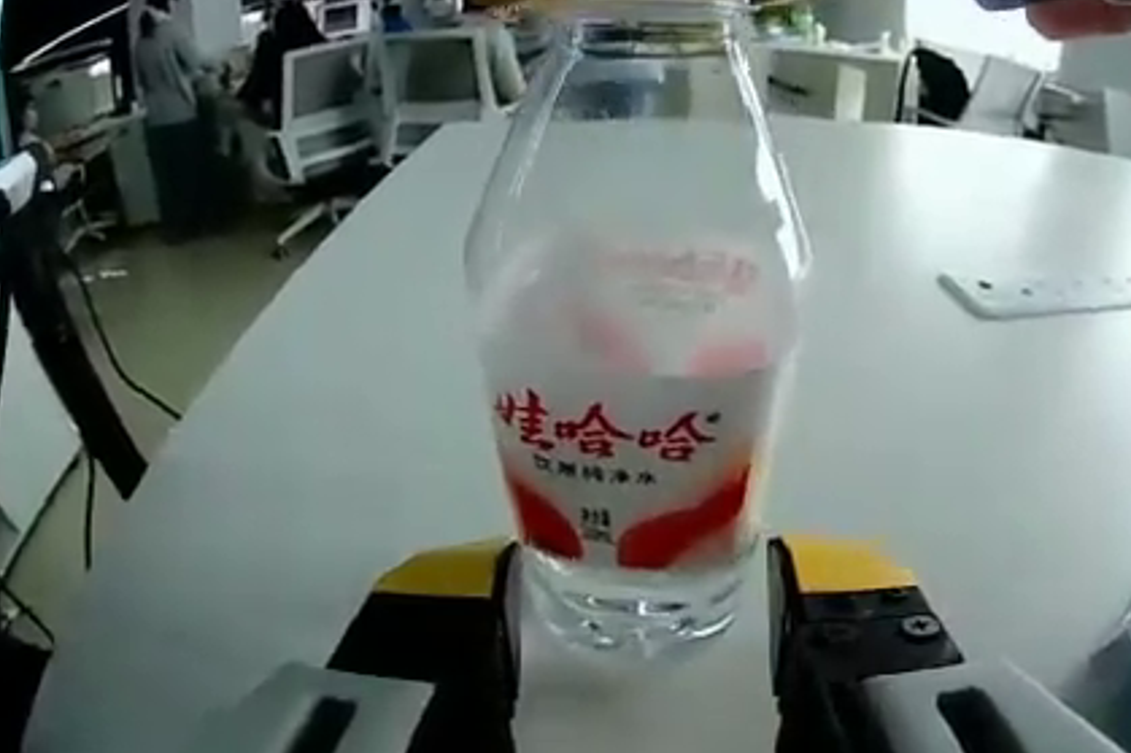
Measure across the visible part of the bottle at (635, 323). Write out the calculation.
True size ~ 4.9 cm
Edge pixels: (482, 349), (796, 297)
Size in pixels = sqrt((796 - 482)**2 + (349 - 297)**2) = 318 px
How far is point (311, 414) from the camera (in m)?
0.231
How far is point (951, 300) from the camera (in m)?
0.319
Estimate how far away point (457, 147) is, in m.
0.667
